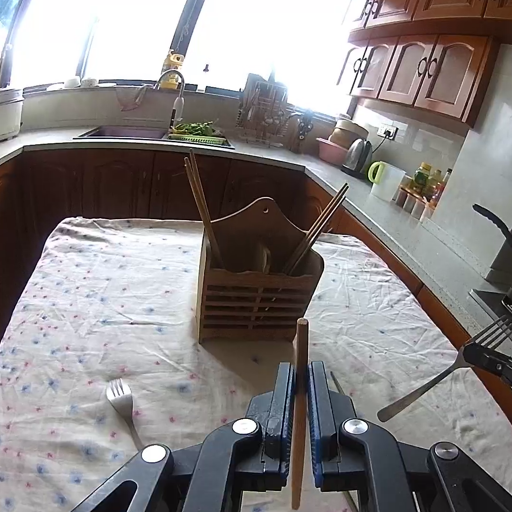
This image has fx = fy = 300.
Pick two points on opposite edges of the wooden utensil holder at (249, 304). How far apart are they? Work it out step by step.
True size ≈ 19.1 cm
Edge pixels: (259, 198), (259, 339)
Apparent size = 339 - 198 = 141 px
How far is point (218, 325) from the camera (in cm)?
37.3
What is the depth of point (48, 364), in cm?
25.7
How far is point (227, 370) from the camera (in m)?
0.36
